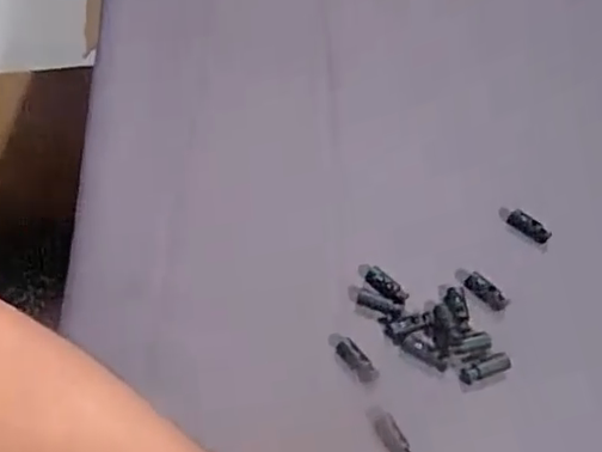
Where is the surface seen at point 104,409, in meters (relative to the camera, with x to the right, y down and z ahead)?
(-0.082, 0.076, 0.275)

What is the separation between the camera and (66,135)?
78.2 cm

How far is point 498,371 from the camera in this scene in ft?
1.183

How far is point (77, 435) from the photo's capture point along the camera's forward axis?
264mm

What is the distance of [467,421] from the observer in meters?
0.633

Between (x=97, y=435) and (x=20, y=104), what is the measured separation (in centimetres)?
58.8

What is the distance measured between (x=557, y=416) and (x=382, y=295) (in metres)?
0.318

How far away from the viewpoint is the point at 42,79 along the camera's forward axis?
73.6 cm

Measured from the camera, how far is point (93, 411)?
27.2cm

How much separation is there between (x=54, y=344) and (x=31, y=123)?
55.7 cm

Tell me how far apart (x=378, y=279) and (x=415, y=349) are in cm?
4.2

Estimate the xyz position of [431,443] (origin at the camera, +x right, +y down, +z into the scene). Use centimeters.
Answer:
(11.7, 19.8, 64.3)

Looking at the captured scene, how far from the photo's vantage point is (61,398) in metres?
0.269

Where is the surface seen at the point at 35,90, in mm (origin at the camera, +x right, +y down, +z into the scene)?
(-300, -154, 740)

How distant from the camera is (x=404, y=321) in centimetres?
36.6

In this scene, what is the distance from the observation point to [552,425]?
615 mm
